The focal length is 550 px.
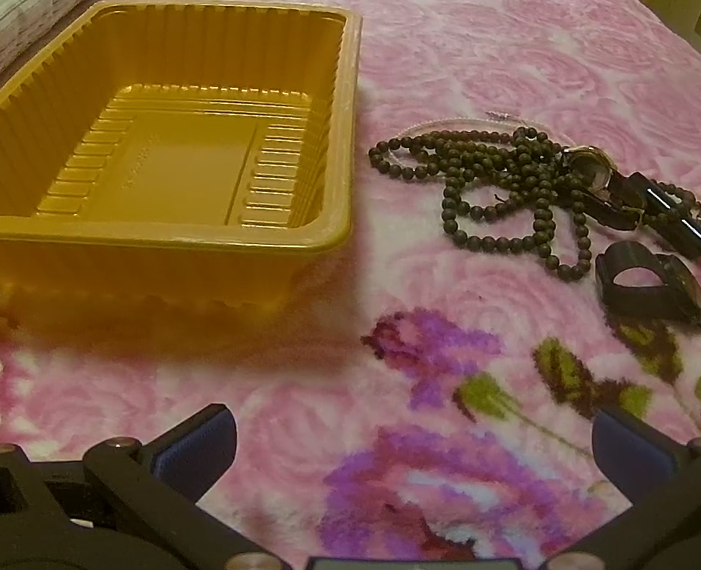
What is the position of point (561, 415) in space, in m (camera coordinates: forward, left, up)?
(0.215, -0.088, -0.056)

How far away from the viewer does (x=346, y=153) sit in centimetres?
23.1

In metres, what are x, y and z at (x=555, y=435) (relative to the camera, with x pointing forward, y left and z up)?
(0.208, -0.082, -0.062)

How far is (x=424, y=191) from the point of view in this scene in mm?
318

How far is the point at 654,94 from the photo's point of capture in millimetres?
462

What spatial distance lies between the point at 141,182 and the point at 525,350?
0.23 meters

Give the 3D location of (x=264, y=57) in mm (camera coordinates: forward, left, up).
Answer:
(356, 62, 157)

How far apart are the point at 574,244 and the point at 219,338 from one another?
0.20 meters

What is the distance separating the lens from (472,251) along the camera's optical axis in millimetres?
284

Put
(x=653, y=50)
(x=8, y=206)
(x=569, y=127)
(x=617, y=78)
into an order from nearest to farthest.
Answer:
(x=8, y=206)
(x=569, y=127)
(x=617, y=78)
(x=653, y=50)

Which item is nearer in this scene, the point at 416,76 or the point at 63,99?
the point at 63,99

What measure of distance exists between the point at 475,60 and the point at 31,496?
1.635 ft

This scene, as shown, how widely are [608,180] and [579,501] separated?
223 mm

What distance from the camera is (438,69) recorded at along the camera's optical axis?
44.9 centimetres

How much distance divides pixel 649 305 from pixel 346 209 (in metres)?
0.17

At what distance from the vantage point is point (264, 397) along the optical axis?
213 mm

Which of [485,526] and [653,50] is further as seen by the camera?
[653,50]

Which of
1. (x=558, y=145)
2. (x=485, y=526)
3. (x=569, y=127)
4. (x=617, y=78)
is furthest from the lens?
(x=617, y=78)

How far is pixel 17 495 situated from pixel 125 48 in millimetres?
359

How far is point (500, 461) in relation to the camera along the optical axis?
199 millimetres

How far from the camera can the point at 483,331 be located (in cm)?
24.6

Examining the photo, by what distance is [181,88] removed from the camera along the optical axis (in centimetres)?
37.6

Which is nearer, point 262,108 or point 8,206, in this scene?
point 8,206
